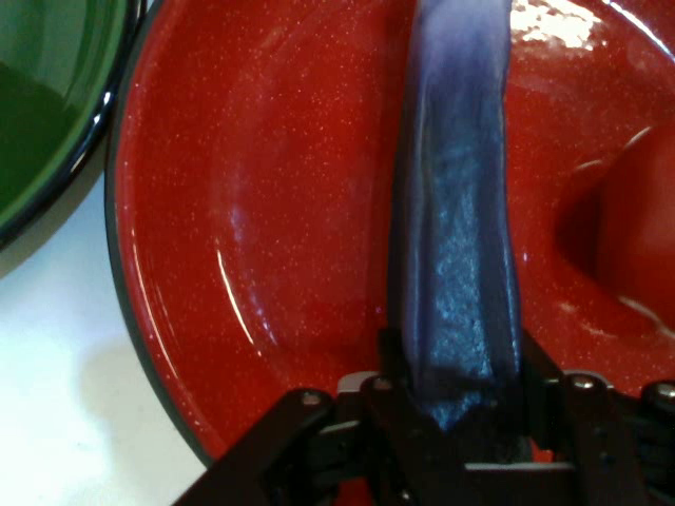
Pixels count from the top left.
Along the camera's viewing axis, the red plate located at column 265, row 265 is 21 centimeters out.
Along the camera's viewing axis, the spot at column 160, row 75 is 19 centimeters out.
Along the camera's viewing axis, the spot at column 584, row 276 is 23 centimeters out.
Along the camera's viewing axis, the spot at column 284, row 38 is 22 centimeters out.
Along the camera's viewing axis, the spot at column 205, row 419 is 18 centimeters out.
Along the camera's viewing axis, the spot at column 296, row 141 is 22 centimeters out.
